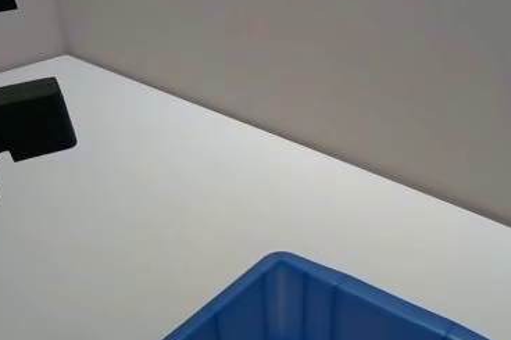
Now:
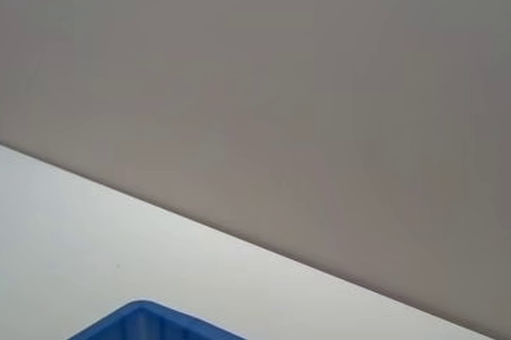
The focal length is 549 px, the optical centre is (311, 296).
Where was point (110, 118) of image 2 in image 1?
[208, 30]
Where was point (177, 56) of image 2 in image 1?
out of view
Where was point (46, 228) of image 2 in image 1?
[149, 158]
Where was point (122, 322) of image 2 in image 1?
[263, 279]
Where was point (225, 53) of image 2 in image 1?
out of view
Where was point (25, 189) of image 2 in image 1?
[121, 114]
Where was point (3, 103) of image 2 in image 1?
[89, 16]
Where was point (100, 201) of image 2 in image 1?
[201, 126]
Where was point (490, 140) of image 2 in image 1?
out of view
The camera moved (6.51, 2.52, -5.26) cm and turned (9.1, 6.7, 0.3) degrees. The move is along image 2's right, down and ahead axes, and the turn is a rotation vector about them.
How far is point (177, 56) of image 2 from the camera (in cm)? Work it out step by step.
Match in image 1: out of view, so can't triangulate
Depth by eye ~ 61.2 cm
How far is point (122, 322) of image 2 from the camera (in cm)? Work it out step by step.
Match in image 1: (263, 279)
Lens distortion: small
Without the rotation = (263, 279) rotated by (-9.1, -6.7, -0.3) degrees = (197, 368)
Parallax in x = 197 - 122 = 75 px
Pixels from centre = 197 - 311 = -114 px
Depth = (focal length * move right - pixels from centre * move ahead) / parallax = (549 * 6.51 - (-114) * (-5.26)) / 75 = (3573.99 - 599.64) / 75 = 2974.35 / 75 = 39.7 cm
